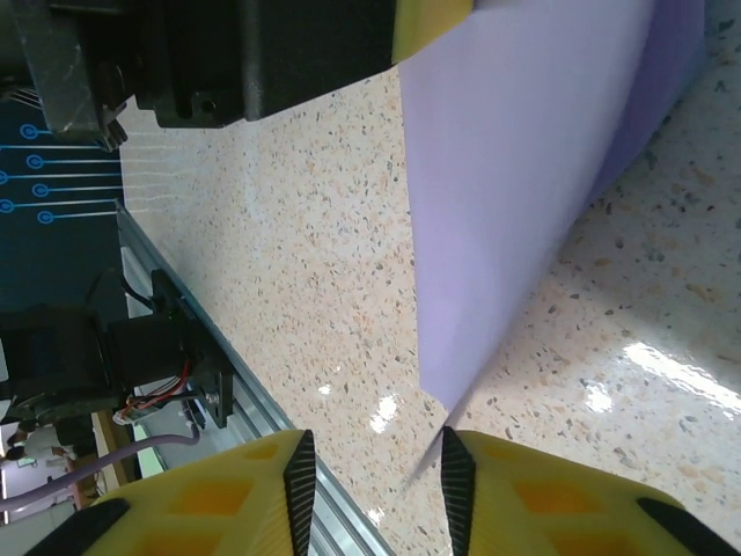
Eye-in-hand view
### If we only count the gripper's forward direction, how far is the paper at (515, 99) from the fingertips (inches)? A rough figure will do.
Close to 3 inches.

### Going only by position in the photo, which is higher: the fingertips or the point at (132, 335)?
In the photo, the point at (132, 335) appears higher than the fingertips.

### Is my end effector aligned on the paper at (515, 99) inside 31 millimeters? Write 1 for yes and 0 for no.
0

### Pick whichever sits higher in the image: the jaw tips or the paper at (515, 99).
The paper at (515, 99) is higher in the image.

